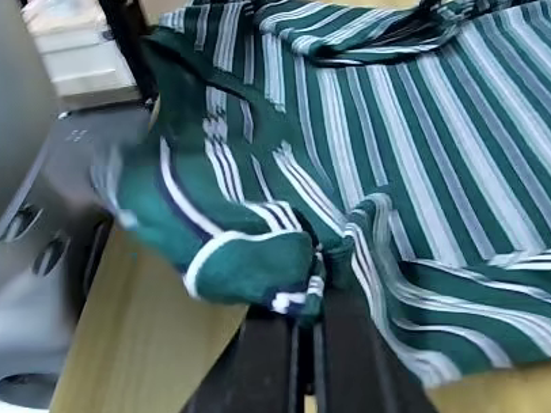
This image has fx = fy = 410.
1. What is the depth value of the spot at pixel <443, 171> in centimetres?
21.2
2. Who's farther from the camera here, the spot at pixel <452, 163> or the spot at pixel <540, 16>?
spot at pixel <540, 16>
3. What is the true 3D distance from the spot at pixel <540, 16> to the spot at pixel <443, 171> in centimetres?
17.8
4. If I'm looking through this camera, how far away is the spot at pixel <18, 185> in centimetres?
19.9
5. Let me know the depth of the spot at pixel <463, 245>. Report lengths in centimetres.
16.9
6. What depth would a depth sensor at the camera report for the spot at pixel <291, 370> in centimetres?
6.5
